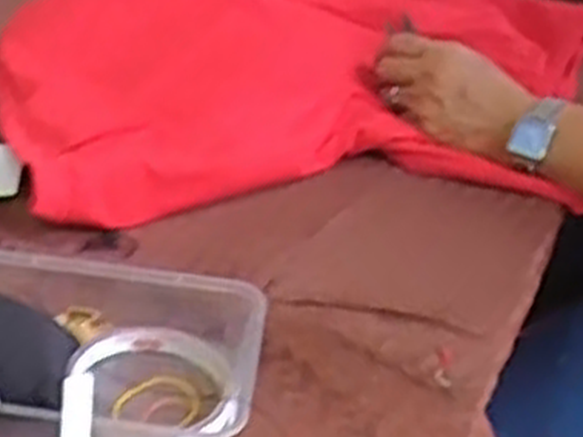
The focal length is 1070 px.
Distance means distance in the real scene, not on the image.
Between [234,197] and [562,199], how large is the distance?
0.24 m

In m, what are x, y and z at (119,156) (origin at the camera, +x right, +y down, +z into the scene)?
(-0.105, -0.038, 0.651)

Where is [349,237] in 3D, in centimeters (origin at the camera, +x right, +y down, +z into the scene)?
(3.7, 1.2, 68.2)

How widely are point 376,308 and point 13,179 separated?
0.25m

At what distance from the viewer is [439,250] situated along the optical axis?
682mm

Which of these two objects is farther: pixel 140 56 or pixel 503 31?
pixel 503 31

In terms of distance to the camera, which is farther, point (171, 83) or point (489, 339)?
point (171, 83)

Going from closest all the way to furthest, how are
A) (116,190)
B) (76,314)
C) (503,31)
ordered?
(76,314)
(116,190)
(503,31)

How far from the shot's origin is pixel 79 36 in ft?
2.51

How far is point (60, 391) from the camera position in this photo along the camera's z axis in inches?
18.81

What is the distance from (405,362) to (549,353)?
0.21 meters

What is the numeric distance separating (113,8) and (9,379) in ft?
1.24

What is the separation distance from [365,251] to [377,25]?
0.29 m

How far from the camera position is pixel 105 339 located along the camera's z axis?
551 mm

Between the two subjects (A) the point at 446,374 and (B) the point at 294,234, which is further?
(B) the point at 294,234

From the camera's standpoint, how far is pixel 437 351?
23.36 inches

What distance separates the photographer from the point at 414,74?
80.0 cm

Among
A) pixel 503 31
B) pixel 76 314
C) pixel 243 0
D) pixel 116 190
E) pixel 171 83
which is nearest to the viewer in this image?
pixel 76 314

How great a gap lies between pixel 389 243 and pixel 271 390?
6.50 inches

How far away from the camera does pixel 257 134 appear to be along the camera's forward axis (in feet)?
2.35

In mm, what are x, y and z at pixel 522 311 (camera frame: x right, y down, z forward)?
(137, 55, 645)

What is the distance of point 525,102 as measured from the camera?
76.8 centimetres

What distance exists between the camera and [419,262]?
2.181 feet
